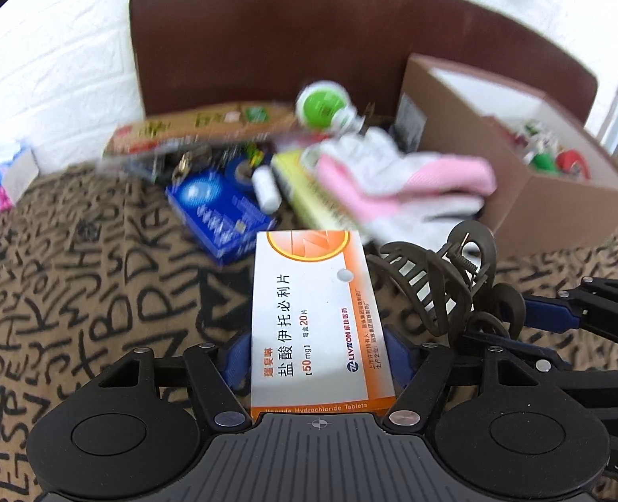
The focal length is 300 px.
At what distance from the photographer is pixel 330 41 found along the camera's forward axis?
31.8 cm

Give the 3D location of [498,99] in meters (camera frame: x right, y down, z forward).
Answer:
(0.314, -0.259, 0.376)

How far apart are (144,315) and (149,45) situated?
33.3 cm

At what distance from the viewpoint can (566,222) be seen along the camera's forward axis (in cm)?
22.8

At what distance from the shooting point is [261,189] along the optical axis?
0.867 ft

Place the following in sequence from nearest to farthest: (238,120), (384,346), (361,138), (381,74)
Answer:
(384,346) → (361,138) → (238,120) → (381,74)

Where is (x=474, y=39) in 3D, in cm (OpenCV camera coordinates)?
(24.6, -32.4, 31.0)

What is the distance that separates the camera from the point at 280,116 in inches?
12.48

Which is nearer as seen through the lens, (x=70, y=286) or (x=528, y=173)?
(x=528, y=173)

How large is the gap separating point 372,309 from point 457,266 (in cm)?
4.9

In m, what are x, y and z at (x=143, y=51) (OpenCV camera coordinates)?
(-0.218, -0.263, 0.277)

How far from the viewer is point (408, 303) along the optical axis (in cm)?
22.5

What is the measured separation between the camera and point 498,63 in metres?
0.337

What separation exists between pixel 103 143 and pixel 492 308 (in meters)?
0.525

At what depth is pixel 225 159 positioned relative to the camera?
30.2 centimetres

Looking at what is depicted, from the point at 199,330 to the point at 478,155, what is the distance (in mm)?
284

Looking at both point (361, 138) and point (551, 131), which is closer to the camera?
point (361, 138)

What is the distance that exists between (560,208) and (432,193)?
13.5 centimetres

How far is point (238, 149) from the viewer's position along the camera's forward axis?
12.14 inches

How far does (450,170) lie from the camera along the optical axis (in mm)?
209

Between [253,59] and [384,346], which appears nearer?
[384,346]

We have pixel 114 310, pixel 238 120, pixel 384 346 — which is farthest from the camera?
pixel 238 120

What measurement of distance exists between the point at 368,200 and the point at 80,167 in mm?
426
